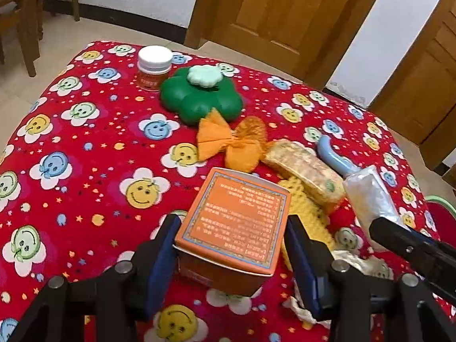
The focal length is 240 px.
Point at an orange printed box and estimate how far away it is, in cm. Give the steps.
Pixel: (228, 241)
Edges: (187, 214), (280, 249)
Size in pixels = sqrt((280 - 187)^2 + (249 - 214)^2) = 99 px
Actual size: about 4.4 cm
Depth = focal length * actual size / size in pixels = 240 * 4.4 / 99 = 10.7 cm
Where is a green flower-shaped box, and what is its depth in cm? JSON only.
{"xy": [190, 101], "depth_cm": 24.3}
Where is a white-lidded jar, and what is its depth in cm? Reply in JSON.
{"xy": [153, 60], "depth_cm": 24.2}
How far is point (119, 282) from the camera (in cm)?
6.5
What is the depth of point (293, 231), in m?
0.104
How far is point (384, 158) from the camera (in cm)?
34.5
